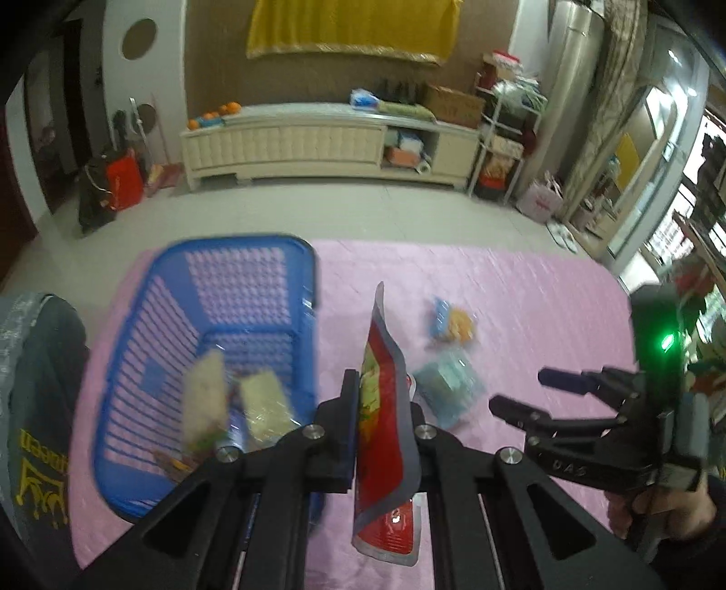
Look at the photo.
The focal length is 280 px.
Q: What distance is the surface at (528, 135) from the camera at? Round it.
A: 48 inches
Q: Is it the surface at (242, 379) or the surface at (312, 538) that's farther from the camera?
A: the surface at (242, 379)
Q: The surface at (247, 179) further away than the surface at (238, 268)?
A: yes
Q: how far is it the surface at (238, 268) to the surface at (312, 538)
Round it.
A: 11 inches
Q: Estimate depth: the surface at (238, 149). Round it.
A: 47 inches
